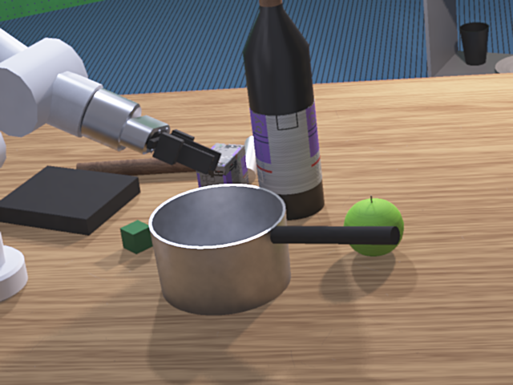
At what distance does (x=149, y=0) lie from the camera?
532.1 cm

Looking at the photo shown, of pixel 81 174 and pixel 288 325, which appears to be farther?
pixel 81 174

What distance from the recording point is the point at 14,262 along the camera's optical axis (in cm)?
179.0

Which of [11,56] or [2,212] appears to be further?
[2,212]

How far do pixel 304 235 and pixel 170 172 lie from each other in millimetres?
467

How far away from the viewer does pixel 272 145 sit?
184.1cm

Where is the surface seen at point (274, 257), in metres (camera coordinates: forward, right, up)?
(1.682, 0.022, -0.078)

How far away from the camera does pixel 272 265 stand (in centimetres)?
168.2

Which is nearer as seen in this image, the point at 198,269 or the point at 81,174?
the point at 198,269

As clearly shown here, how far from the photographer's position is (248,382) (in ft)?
5.07

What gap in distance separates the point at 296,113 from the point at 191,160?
356 millimetres

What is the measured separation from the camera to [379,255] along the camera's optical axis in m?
1.75

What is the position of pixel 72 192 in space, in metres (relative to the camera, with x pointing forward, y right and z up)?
(1.984, -0.263, 0.001)

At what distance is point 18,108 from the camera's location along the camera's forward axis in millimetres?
1502

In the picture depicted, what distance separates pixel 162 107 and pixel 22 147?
0.24 m

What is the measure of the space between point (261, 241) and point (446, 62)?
2.00m

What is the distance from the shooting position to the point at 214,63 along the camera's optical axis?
462.1 cm
